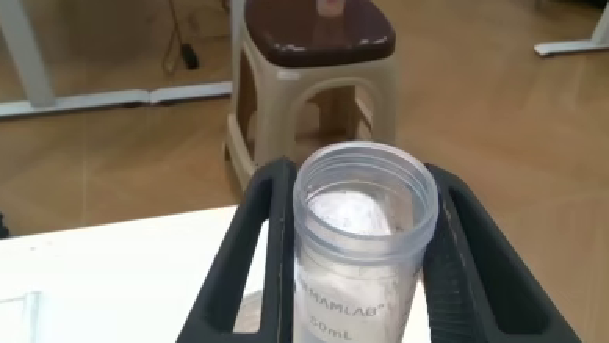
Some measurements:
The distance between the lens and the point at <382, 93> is one hundred eight centimetres.
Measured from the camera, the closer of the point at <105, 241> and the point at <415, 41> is the point at <105, 241>.
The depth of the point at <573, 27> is two hundred sixteen centimetres.
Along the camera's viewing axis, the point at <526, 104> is one hundred seventy-two centimetres out.
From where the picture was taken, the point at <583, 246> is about one hundred twenty-eight centimetres away.
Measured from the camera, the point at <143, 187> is one hundred thirty-five centimetres away.
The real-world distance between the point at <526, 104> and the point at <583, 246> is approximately sixty-one centimetres.
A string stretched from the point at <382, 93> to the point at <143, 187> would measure sixty-eight centimetres.
